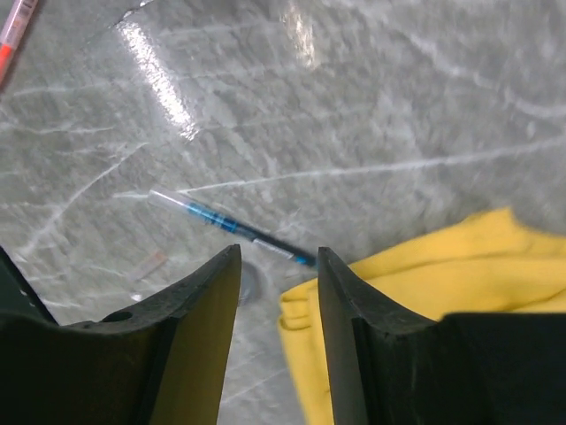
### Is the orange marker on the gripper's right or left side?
left

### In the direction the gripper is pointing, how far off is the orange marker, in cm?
16.0

